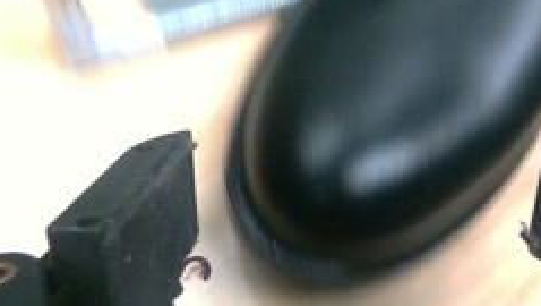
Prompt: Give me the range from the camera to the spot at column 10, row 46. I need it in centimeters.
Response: 20.1

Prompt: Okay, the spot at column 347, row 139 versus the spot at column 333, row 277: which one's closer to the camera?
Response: spot at column 347, row 139

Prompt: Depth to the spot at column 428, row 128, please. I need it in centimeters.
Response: 12.3

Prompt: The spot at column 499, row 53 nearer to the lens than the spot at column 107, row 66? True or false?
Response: True

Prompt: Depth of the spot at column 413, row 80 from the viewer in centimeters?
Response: 12.6

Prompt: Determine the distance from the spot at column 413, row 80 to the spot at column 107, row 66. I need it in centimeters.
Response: 12.2

